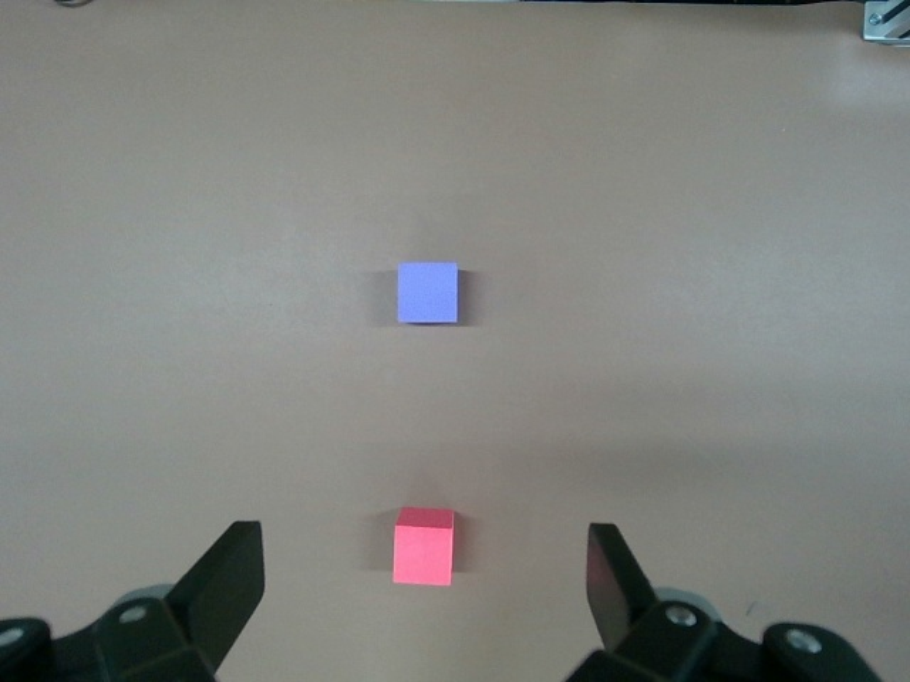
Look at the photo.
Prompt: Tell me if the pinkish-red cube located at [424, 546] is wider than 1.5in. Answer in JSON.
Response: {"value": true}

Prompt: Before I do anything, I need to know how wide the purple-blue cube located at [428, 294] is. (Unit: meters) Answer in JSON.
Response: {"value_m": 0.065}

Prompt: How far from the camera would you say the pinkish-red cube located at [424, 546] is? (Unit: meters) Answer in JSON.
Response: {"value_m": 0.572}

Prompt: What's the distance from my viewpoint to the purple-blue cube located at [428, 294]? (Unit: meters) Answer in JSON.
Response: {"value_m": 0.561}

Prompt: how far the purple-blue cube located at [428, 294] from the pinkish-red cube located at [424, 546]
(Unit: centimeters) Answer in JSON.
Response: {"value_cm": 26.1}

